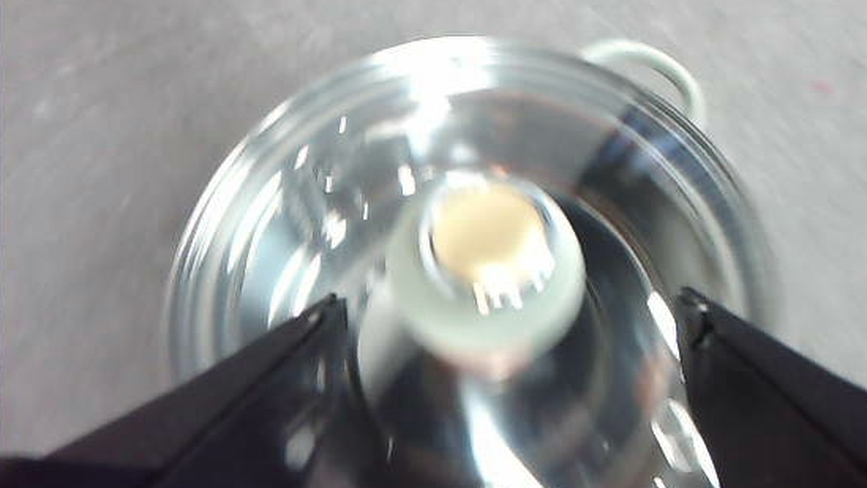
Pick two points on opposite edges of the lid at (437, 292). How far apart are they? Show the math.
Actual size ≈ 23.5 cm
Endpoints: (171, 292), (761, 292)
Size in pixels = 761 - 171 = 590 px
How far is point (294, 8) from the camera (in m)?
0.509
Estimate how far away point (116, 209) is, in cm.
43.5
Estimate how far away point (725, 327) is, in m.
0.111
